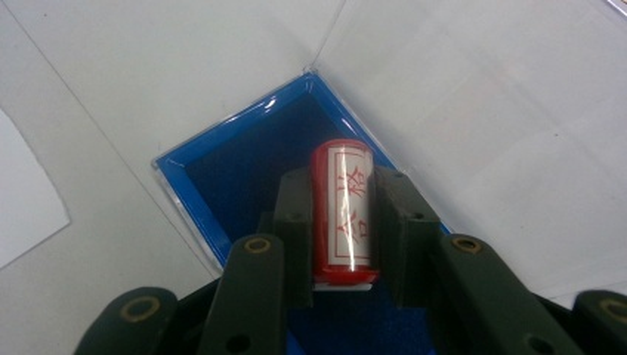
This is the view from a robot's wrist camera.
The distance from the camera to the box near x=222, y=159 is 5.4 inches.
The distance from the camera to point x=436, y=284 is 2.8 inches.
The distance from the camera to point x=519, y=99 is 7.0 inches.
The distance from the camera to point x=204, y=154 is 5.4 inches.
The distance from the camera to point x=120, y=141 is 6.0 inches.
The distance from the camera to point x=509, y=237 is 6.0 inches.
